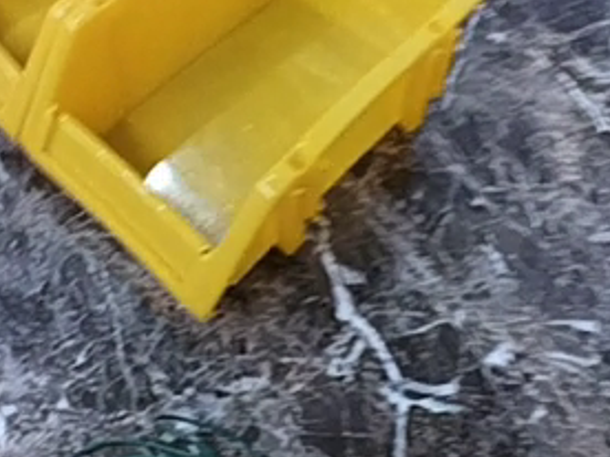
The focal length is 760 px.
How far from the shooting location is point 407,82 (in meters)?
0.330

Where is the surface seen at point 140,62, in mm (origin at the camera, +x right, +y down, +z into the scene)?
(-78, -76, 343)

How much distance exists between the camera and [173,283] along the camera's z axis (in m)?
0.297

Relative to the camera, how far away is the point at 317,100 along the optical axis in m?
0.374

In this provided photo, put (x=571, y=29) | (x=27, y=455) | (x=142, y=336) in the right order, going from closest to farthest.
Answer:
(x=27, y=455)
(x=142, y=336)
(x=571, y=29)

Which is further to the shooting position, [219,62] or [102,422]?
[219,62]

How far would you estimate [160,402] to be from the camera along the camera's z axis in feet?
1.009

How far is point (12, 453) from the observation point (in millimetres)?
293

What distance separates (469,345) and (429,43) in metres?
0.131

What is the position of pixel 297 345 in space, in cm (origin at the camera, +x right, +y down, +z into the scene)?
(-0.4, 5.0, 32.2)

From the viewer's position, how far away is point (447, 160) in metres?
0.366

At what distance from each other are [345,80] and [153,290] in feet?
0.472

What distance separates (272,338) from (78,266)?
0.093 meters

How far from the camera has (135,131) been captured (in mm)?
360

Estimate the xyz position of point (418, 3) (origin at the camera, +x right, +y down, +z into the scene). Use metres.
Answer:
(0.052, -0.104, 0.338)

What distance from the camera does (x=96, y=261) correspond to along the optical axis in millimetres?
334

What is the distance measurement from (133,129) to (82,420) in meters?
0.141

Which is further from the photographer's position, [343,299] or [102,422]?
[343,299]

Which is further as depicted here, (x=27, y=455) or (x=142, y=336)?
(x=142, y=336)

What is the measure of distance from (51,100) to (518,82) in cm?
23.8

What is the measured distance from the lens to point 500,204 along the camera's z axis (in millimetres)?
356

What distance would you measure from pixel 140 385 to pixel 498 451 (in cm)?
15.2

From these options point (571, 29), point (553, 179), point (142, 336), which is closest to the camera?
point (142, 336)
